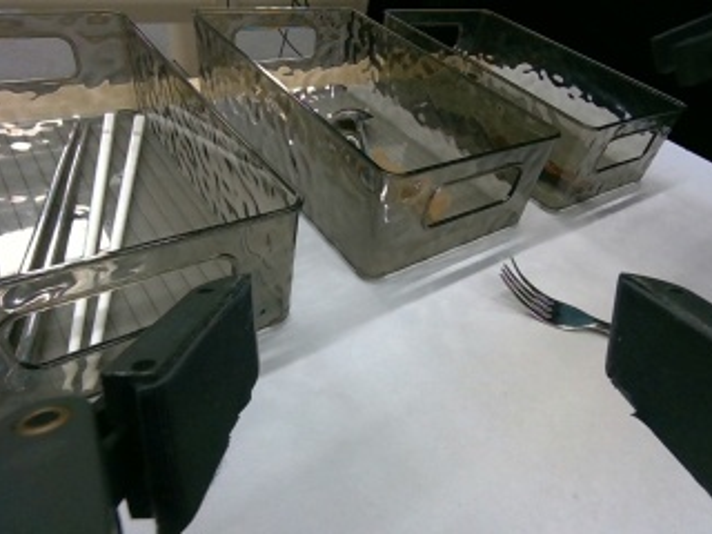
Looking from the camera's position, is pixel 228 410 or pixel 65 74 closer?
pixel 228 410

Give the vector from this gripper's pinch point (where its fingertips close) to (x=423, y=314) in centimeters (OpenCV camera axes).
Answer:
(2.1, 2.1, 16.8)

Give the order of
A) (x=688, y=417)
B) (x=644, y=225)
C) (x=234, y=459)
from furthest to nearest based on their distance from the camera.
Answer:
(x=644, y=225), (x=234, y=459), (x=688, y=417)

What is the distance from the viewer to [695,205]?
42.7 cm

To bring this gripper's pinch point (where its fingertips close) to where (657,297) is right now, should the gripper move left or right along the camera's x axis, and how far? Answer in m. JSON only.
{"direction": "right", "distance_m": 0.034}

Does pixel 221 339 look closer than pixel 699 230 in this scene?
Yes

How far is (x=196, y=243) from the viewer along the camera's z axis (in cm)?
19.3

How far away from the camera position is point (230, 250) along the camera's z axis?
205mm

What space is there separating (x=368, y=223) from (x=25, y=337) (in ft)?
0.558

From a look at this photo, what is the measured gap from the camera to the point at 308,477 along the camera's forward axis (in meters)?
0.204

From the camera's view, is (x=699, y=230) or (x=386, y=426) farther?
(x=699, y=230)

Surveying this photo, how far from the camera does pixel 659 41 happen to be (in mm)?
298

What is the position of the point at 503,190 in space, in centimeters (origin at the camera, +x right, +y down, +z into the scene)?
(11.5, -6.0, 36.7)

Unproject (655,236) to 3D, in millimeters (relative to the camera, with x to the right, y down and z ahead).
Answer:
(247, -25, 377)

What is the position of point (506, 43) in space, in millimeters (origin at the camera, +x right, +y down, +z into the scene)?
(173, -257, 540)

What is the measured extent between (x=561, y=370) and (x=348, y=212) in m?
0.151

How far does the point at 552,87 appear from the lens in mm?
504

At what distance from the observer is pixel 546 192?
1.241ft

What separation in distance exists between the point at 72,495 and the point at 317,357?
20.0cm

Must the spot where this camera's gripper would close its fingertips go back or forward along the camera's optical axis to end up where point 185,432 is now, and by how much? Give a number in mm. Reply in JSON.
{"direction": "back", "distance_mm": 41}

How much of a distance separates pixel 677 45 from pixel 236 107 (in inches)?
11.69

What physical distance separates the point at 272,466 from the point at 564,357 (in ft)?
0.559

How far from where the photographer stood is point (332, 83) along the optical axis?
1.637ft

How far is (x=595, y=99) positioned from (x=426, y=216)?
0.309 metres

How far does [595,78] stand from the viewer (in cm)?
46.4

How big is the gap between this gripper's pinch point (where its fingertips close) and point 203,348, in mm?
56

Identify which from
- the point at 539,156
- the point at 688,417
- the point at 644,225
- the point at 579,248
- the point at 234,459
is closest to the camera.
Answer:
the point at 688,417
